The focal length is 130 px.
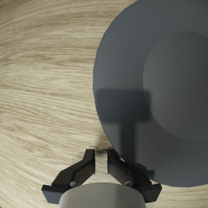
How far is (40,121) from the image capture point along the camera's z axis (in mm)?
152

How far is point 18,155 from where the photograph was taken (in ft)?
0.535

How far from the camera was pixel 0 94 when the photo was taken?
0.172 m

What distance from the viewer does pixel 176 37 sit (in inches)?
4.52

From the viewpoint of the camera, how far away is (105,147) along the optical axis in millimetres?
135

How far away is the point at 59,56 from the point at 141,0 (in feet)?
0.366

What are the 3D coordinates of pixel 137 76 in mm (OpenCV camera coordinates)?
(32, -25, 122)

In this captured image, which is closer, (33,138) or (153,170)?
(153,170)

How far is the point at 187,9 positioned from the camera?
3.99 inches

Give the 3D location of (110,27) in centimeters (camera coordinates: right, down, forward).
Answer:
(0.6, -7.2, 11.2)

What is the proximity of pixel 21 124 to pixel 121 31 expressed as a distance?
169 millimetres

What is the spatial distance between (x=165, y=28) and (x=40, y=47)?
0.153m

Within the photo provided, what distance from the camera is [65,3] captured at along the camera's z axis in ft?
0.485

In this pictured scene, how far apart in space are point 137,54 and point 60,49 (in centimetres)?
9.0

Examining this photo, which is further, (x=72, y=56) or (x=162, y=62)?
(x=72, y=56)

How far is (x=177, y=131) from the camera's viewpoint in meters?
0.115

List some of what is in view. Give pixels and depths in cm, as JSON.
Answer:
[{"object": "plate", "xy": [174, 90], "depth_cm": 11.7}]
